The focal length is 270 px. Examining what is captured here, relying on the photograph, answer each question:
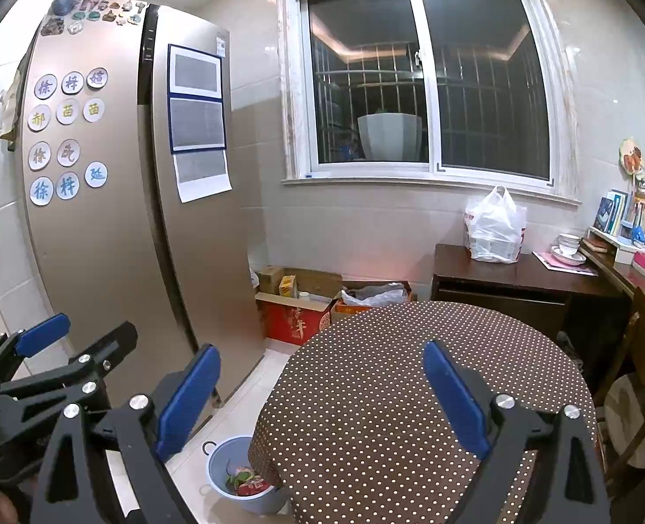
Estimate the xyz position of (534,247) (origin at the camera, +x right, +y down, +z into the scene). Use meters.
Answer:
(1.053, -0.083, 1.035)

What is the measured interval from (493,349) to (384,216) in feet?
3.233

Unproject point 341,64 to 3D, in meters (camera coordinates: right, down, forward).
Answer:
(0.110, -1.143, 1.255)

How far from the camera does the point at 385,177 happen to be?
1.242 meters

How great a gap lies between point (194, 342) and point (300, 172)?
1.025 meters

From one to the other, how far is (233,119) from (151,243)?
1087 millimetres

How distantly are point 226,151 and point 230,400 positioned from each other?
1.170m

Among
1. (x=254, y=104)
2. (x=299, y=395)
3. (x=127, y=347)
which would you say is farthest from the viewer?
(x=254, y=104)

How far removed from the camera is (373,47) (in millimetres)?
1138

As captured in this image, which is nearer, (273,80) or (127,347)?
(127,347)

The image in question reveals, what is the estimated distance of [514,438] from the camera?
0.049 metres

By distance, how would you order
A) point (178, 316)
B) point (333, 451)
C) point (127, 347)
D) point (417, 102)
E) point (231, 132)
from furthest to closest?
point (417, 102)
point (231, 132)
point (178, 316)
point (333, 451)
point (127, 347)

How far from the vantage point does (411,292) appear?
139.4cm

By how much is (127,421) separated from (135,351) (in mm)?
890

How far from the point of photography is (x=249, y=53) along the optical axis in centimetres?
124.2

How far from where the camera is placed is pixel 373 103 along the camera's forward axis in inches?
51.24

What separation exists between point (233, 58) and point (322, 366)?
1.801 m

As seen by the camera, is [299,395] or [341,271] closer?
[299,395]

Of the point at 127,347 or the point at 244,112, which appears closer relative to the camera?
the point at 127,347

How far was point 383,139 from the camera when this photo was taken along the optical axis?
4.517ft

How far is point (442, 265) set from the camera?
97.5 cm

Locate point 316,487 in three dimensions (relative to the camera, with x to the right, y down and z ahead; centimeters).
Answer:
(-0.7, 25.6, 22.8)

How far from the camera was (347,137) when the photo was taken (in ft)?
4.723
